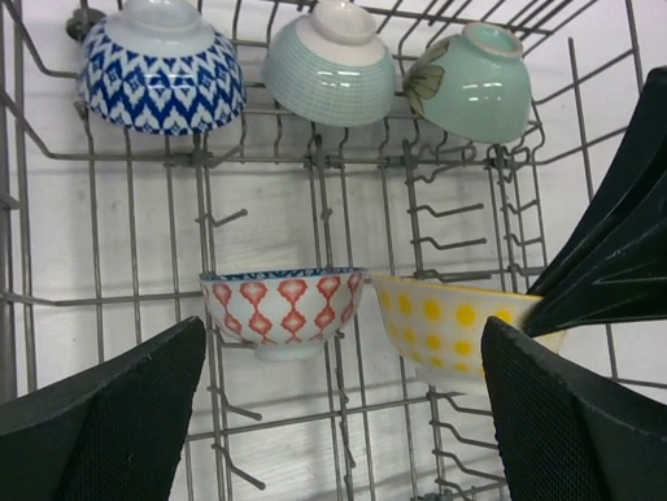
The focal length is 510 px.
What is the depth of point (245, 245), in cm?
44.1
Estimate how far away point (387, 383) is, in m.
0.47
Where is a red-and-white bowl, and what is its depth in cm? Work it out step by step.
Position in the image: (286, 313)
Edge pixels: (213, 318), (355, 312)
Span in pixels = sqrt((355 - 213)^2 + (318 - 312)^2) = 142 px
True span: about 9.3 cm
Distance = focal length * true span / span in pixels = 510 * 9.3 / 142 = 33.4 cm
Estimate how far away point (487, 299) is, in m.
0.24
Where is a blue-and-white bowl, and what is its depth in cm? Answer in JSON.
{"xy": [162, 73], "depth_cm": 31.7}
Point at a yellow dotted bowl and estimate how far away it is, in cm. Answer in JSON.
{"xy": [432, 321], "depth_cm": 25.9}
